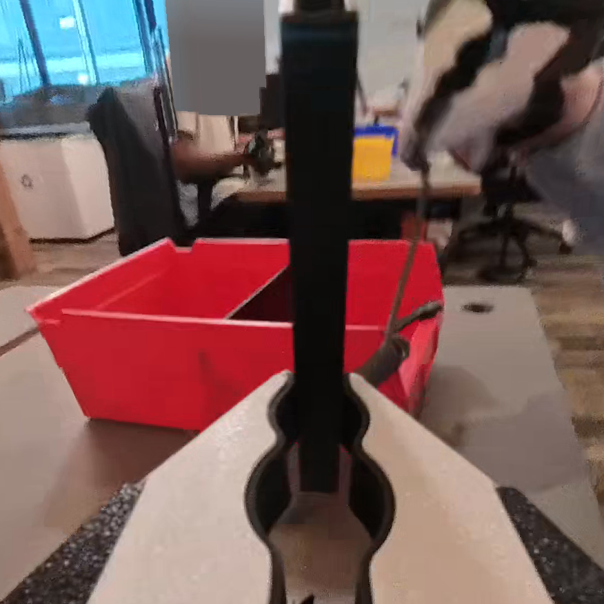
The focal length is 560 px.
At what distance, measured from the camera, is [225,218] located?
7.481 ft

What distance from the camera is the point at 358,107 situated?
378.3cm

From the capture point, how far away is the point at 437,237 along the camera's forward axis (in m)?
3.23

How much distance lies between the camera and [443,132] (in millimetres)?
290

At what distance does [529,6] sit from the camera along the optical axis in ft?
1.08

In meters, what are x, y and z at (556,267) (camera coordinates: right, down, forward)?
(1.413, -0.160, 3.158)

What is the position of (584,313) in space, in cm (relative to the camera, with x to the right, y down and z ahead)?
(127.3, 6.8, 251.1)

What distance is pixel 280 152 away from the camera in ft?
7.78

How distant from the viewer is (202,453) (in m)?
0.10

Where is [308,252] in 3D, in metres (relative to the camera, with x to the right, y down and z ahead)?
(0.001, -0.008, 0.104)

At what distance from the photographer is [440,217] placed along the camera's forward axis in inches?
83.47

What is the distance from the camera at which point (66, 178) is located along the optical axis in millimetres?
4508
